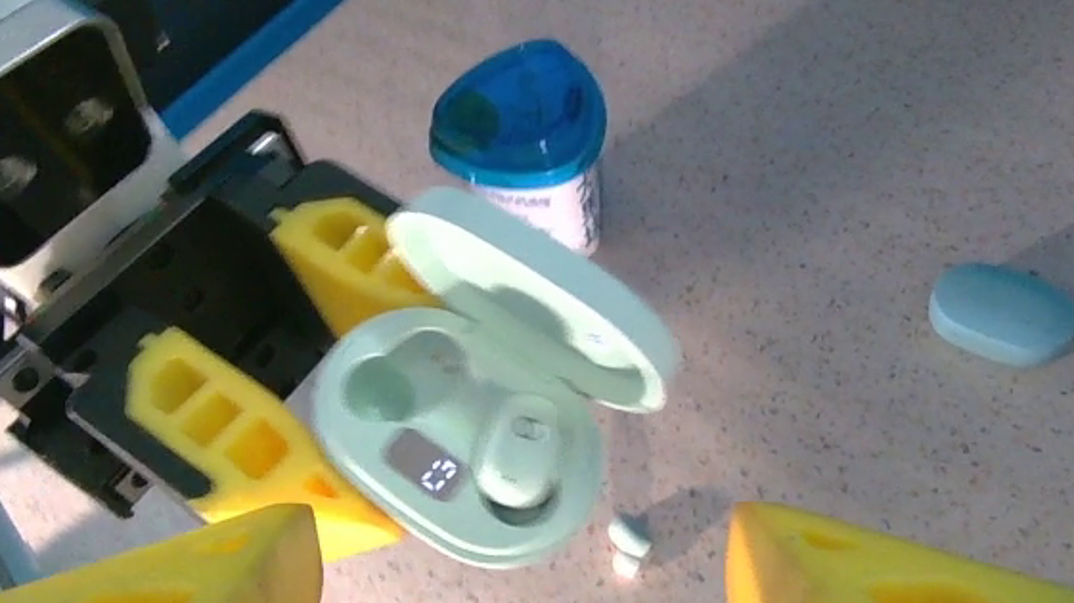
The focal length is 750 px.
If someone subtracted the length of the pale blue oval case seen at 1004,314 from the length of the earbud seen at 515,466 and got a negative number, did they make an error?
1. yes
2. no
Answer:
2
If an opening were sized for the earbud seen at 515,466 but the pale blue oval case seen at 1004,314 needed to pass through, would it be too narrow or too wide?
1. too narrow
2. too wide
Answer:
1
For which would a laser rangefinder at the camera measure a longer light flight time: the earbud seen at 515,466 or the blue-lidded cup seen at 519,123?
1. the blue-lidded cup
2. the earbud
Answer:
1
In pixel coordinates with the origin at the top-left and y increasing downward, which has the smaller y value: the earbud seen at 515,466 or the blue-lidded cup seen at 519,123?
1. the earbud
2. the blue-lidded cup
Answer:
2
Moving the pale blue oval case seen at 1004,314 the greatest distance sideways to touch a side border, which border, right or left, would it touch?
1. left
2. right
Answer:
1
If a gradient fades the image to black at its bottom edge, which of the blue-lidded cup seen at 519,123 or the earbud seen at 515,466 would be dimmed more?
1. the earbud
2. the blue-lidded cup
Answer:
1
